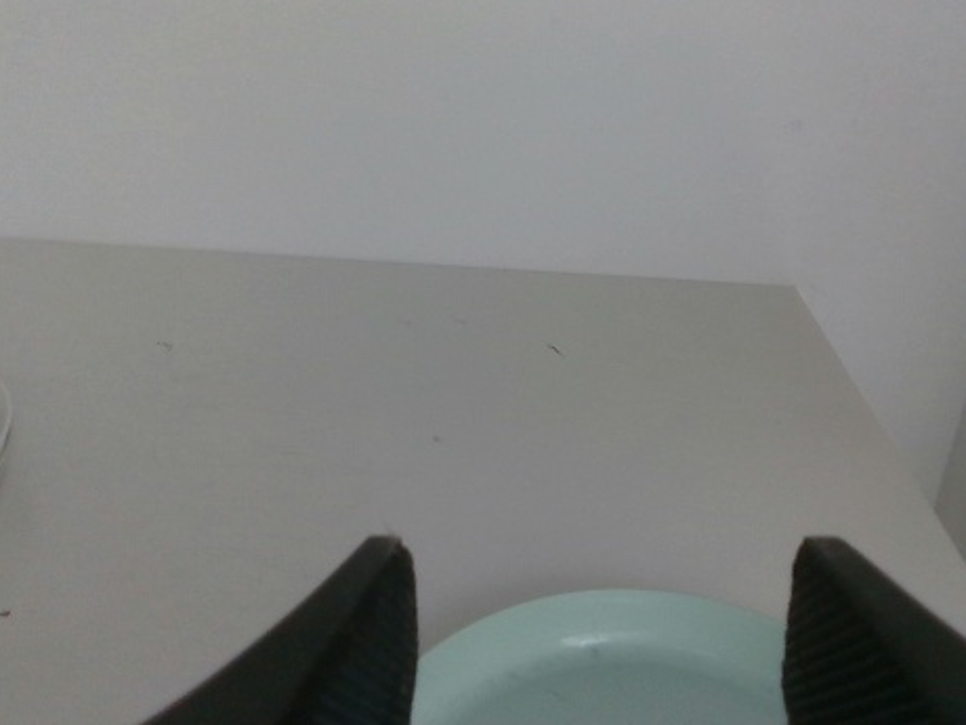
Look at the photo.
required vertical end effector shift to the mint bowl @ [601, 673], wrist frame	14.5 cm down.
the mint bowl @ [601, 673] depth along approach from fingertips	16.8 cm.
